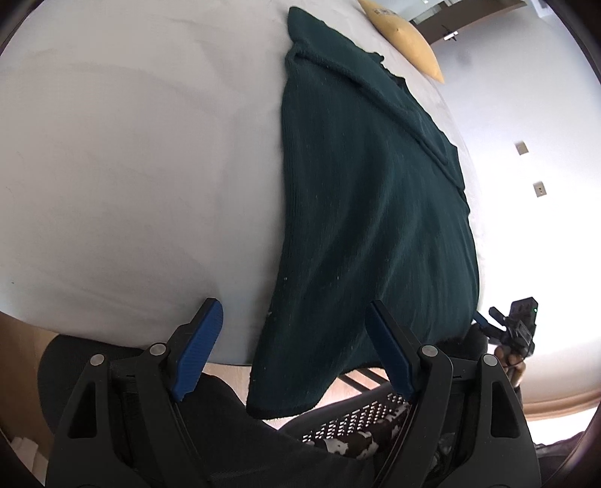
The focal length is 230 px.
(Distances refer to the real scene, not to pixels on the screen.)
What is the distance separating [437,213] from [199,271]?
313mm

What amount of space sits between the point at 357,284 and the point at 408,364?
0.10 m

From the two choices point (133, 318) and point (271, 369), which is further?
point (271, 369)

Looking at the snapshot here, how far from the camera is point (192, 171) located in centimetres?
12.6

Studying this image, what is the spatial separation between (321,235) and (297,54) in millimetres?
192

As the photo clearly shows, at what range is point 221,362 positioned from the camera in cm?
11.8

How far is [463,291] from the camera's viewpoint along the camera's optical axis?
1.027 feet

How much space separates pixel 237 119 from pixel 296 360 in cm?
17.0

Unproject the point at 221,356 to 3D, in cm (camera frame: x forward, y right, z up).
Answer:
(11.8, -4.1, -6.5)

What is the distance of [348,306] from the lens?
16.0 cm

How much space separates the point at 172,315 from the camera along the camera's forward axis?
0.11 metres

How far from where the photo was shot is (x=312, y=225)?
15.7 centimetres

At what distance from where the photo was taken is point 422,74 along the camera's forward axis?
69.5 centimetres

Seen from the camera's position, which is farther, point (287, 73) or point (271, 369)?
point (287, 73)

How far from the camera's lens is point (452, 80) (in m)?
1.31

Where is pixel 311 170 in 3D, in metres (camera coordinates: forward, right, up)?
(0.170, 0.014, 0.055)

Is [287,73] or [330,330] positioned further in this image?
[287,73]
